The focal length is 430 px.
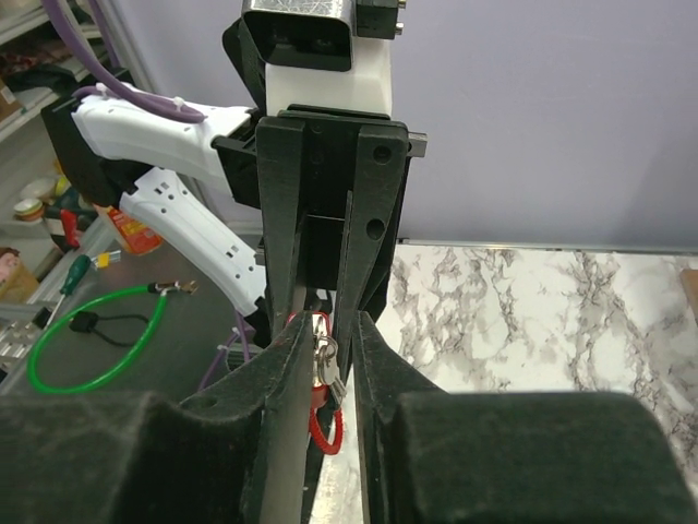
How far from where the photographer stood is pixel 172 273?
77.8cm

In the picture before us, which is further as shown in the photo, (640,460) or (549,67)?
(549,67)

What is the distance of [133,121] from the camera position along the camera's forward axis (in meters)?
0.370

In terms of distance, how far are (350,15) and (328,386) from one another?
5.61 inches

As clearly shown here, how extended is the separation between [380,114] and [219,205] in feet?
2.286

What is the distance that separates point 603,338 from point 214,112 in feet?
1.831

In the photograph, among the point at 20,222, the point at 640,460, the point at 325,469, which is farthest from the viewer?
the point at 20,222

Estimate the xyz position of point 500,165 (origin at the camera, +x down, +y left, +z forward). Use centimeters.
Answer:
(-15.4, -23.1, 66.6)

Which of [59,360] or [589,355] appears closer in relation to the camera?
[589,355]

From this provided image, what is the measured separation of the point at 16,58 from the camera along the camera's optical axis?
2129mm

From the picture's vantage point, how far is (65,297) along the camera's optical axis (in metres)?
0.774

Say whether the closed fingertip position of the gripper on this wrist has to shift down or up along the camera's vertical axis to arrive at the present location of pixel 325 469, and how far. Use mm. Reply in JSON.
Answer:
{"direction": "down", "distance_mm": 227}

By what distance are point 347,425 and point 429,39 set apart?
509mm

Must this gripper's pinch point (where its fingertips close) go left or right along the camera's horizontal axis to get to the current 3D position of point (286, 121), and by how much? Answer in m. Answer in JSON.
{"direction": "left", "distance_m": 0.023}

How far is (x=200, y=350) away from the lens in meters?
0.653

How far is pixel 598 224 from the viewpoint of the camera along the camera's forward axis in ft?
2.331

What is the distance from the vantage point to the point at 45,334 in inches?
28.08

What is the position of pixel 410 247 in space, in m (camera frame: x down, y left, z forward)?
(-0.030, -0.103, 0.750)

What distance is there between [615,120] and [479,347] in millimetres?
365

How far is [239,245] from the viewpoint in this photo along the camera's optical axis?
0.512 metres

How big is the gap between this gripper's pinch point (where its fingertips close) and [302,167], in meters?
0.080

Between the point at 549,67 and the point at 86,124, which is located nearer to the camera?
the point at 86,124

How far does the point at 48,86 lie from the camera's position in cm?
207.5

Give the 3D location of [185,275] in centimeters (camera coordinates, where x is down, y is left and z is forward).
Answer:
(2.0, 29.9, 77.1)

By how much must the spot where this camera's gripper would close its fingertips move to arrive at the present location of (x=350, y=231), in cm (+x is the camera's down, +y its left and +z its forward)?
(-3.4, -0.6, 4.3)

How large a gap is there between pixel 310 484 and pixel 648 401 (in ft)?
1.379

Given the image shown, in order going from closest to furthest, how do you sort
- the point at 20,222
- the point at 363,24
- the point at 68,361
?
the point at 363,24 < the point at 68,361 < the point at 20,222
